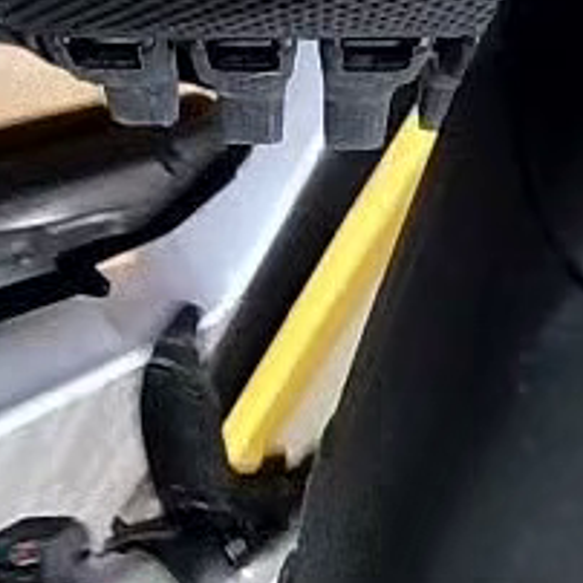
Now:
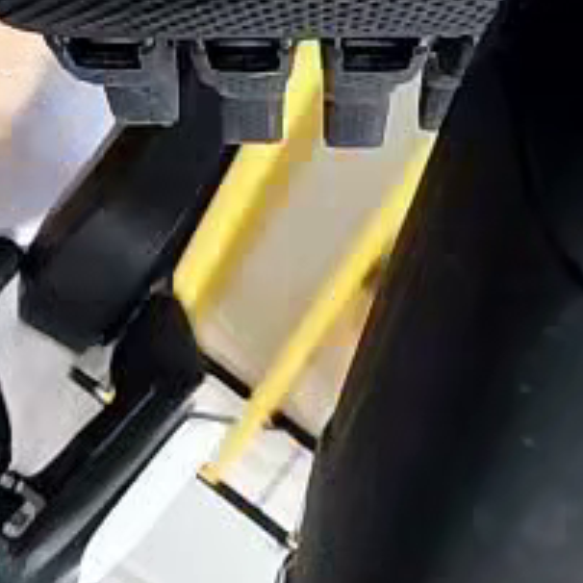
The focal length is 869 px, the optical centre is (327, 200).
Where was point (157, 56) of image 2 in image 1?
on the gripper
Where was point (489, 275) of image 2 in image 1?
on the gripper
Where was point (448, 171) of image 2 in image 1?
on the gripper
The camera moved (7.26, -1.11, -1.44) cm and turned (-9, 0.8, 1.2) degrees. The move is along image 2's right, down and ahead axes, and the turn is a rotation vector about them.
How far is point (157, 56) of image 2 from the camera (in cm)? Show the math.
Same point in image 1: it moves with the camera, so can't triangulate
Depth ≈ 14.1 cm
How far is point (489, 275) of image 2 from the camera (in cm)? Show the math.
Same point in image 1: it moves with the camera, so can't triangulate
Depth ≈ 6.4 cm
